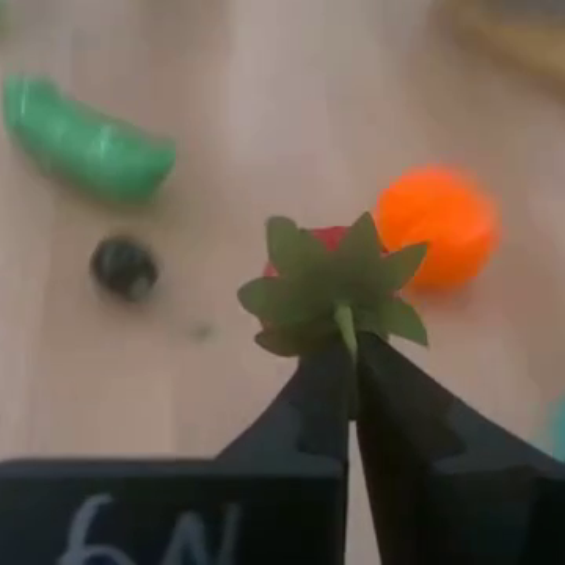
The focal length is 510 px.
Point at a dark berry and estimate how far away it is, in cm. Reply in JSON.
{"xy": [124, 272], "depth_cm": 19.1}
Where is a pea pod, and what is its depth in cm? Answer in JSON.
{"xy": [87, 146], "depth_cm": 21.1}
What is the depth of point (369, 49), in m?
0.327
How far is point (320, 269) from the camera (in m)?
0.113
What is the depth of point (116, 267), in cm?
19.1
